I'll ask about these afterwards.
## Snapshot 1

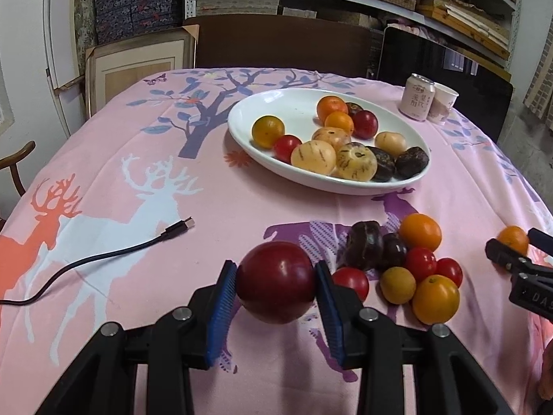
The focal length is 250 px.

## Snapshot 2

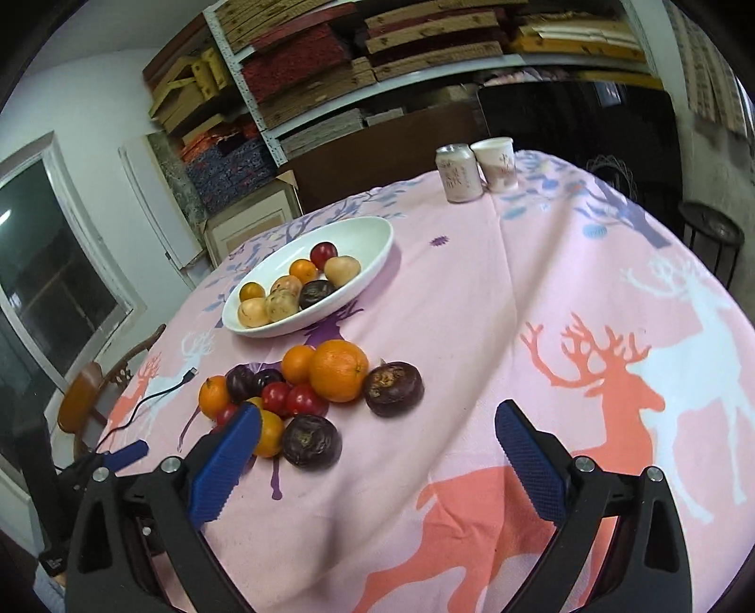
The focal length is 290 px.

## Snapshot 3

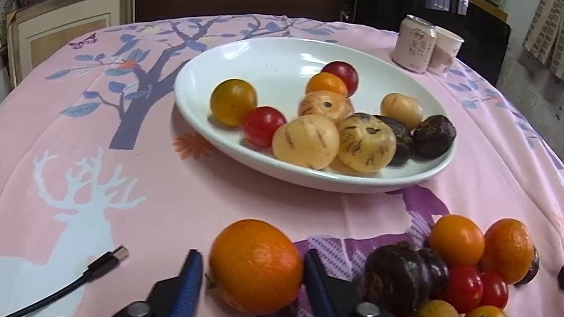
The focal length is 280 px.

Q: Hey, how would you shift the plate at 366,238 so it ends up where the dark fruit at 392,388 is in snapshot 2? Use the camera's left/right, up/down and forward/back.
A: 1.1 inches to the right, 6.4 inches down and 8.4 inches back
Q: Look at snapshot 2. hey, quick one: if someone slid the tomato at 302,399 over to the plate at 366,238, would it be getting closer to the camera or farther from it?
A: farther
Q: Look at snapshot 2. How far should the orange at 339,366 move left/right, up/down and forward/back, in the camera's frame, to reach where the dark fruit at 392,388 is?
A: 1.4 inches to the right, 0.5 inches down and 0.3 inches back
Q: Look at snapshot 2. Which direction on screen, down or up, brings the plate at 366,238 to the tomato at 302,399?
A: down
